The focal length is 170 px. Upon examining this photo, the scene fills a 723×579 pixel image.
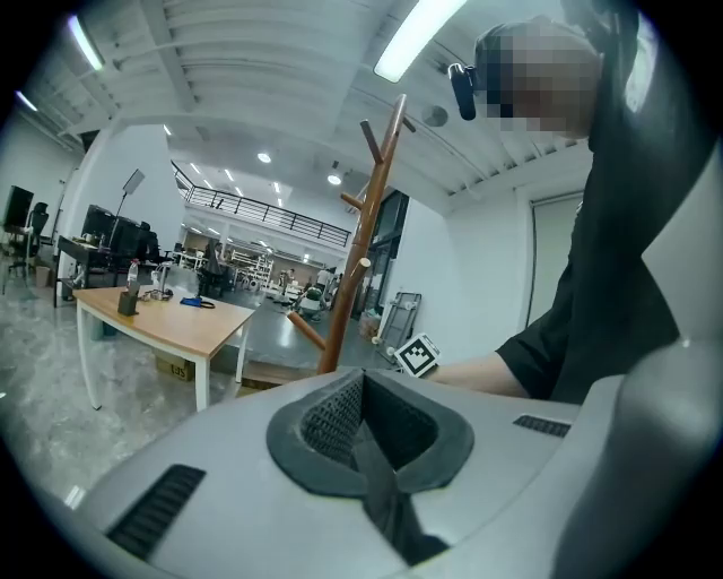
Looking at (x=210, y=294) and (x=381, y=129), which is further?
(x=210, y=294)

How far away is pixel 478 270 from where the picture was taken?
66.53 inches

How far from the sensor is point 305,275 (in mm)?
5620

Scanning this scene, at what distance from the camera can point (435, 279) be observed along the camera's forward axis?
7.393ft

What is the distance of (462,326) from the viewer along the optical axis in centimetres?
170.2

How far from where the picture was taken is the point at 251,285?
15.372 feet

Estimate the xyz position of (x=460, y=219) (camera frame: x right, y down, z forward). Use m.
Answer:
(1.365, -0.927, 2.070)

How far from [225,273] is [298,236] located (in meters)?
2.789

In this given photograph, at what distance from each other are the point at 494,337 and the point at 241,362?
2.407 m

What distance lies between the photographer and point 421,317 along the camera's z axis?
2293 millimetres

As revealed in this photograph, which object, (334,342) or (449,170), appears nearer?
(334,342)

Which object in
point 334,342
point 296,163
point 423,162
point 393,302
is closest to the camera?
point 334,342

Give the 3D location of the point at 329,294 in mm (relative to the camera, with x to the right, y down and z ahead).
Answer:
(-1080, 253, 5688)

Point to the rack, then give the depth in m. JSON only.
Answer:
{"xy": [358, 243], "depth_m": 0.309}

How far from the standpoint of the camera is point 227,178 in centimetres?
397.2

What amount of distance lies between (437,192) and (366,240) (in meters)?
2.443

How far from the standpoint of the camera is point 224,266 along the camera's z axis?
10.990 ft

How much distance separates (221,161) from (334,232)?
4.337m
